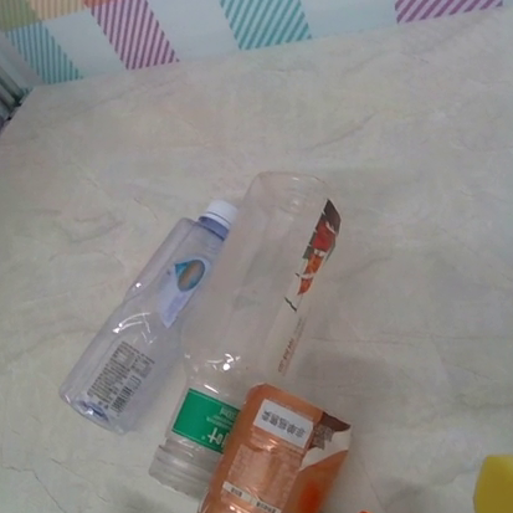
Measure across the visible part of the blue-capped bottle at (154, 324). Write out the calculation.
Physical size: about 17.8 cm
Edges: (89, 418), (235, 208)
Size in pixels = sqrt((235 - 89)^2 + (418 - 208)^2) = 256 px
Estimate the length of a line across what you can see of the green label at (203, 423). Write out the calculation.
Physical size: about 2.5 cm
Edges: (196, 441), (214, 399)
Size in pixels = sqrt((214 - 196)^2 + (441 - 399)^2) = 46 px
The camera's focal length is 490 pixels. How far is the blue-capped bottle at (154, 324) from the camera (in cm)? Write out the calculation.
Distance = focal length * physical size / size in pixels = 490 * 17.8 / 256 = 34.1 cm
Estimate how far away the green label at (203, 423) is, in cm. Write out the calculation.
Distance = focal length * physical size / size in pixels = 490 * 2.5 / 46 = 26.6 cm
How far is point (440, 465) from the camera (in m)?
0.254
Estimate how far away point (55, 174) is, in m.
0.572
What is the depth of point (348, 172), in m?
0.381
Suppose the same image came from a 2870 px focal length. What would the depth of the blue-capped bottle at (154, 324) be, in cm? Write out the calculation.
Distance = focal length * physical size / size in pixels = 2870 * 17.8 / 256 = 199.6 cm
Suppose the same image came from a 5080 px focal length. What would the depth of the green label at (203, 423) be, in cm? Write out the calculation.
Distance = focal length * physical size / size in pixels = 5080 * 2.5 / 46 = 276.1 cm
